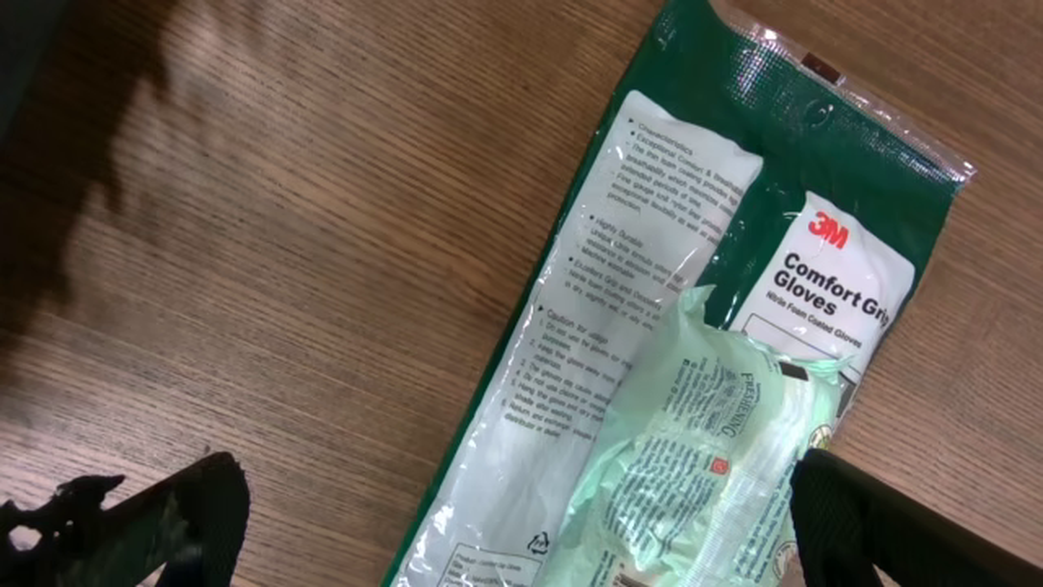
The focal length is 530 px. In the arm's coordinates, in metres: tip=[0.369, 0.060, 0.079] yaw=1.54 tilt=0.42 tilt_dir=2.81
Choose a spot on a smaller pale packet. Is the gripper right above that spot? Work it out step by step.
Smaller pale packet: at (722, 408)
Going straight down, the gripper lands at: (486, 376)
Gap right in the image ≈ 0.064 m
Gap up in the image ≈ -0.001 m
Image right, in the arm's axes = (cos(yaw), sin(yaw)) = (cos(1.54), sin(1.54)) = (0.031, 1.000)
Image up, in the arm's axes = (-sin(yaw), cos(yaw)) = (-1.000, 0.031)
Move = gap right × image right + gap up × image up = 0.064 × (0.031, 1.000) + (-0.001) × (-1.000, 0.031) = (0.003, 0.064) m
Goal = tip + move = (0.369, 0.060) + (0.003, 0.064) = (0.372, 0.124) m
Distance to move = √(0.003² + 0.064²) = 0.064 m
Lined up (within 0.02 m)? 0.064 ≥ 0.02, so no
